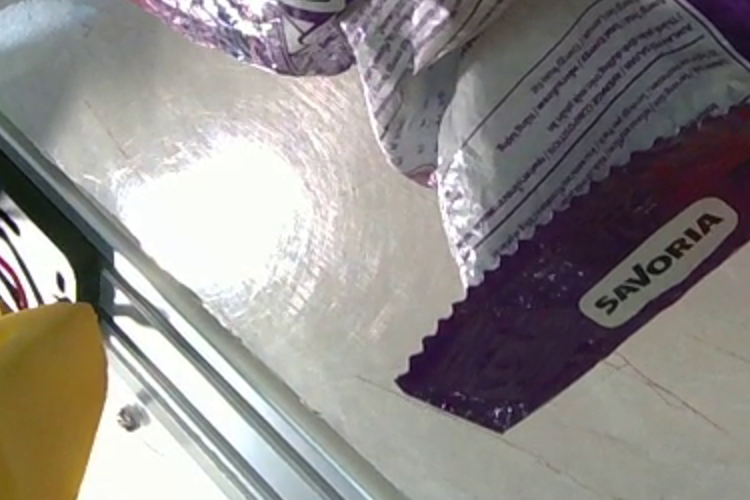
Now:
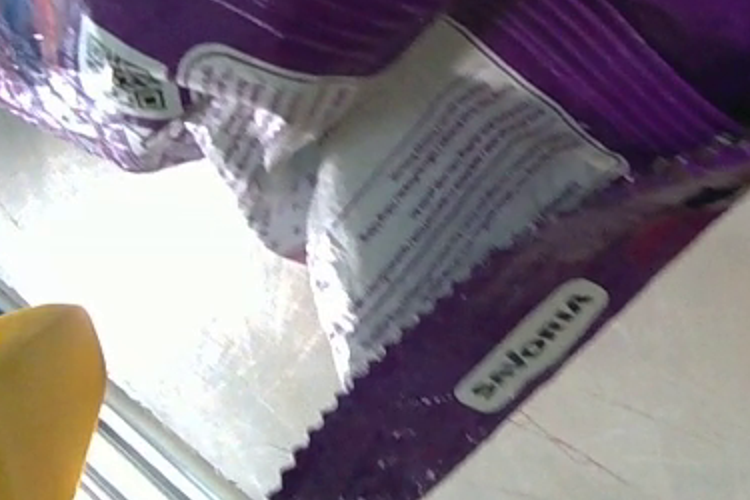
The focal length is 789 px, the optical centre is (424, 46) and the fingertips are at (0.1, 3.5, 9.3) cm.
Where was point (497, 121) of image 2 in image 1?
[641, 37]
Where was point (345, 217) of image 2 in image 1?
[483, 126]
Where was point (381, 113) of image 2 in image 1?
[526, 25]
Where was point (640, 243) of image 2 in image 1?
out of view
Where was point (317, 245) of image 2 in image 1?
[450, 156]
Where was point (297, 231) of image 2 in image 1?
[421, 149]
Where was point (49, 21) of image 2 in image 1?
out of view
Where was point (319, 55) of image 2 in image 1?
out of view
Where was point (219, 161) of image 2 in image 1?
[368, 62]
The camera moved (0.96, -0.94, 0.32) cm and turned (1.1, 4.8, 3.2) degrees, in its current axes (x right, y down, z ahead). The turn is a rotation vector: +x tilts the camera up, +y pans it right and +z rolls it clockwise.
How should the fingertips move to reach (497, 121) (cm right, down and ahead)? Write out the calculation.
Match in image 1: (641, 37)
Lens distortion: small
With the camera's turn undone = (641, 37) rotated by (-1.1, -4.8, -3.2) degrees = (571, 42)
Parallax in y = 42 - 121 = -79 px
Pixels from centre = 42 - 46 = -4 px
Depth = (focal length * move down - pixels from centre * move ahead) / parallax = (789 * (-0.94) - (-4) * 0.32) / (-79) = (-741.66 - (-1.28)) / (-79) = -740.38 / (-79) = 9.4 cm
Right of the camera = (x - centre x) * depth / focal length = (497 - 424) * 9.4 / 789 = 0.9 cm
Down from the camera = (y - centre y) * depth / focal length = (121 - 46) * 9.4 / 789 = 0.9 cm
Offset = (right, down, depth) - fingertips = (0.9, 0.9, 9.4) - (0.1, 3.5, 9.3) = (0.8, -2.6, 0.1) cm
Between the fingers? no
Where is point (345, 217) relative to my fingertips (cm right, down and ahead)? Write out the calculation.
Match in image 1: (483, 126)
Lens distortion: small
With the camera's turn undone = (483, 126) rotated by (-1.1, -4.8, -3.2) degrees = (422, 140)
Parallax in x = 422 - 345 = 77 px
Pixels from centre = 422 - 424 = -2 px
Depth = (focal length * move right - pixels from centre * move ahead) / parallax = (789 * 0.96 - (-2) * 0.32) / 77 = (757.44 - (-0.64)) / 77 = 758.08 / 77 = 9.8 cm
Right of the camera = (x - centre x) * depth / focal length = (345 - 424) * 9.8 / 789 = -1.0 cm
Down from the camera = (y - centre y) * depth / focal length = (217 - 46) * 9.8 / 789 = 2.1 cm
Offset = (right, down, depth) - fingertips = (-1.0, 2.1, 9.8) - (0.1, 3.5, 9.3) = (-1.1, -1.4, 0.5) cm
Between the fingers? maybe
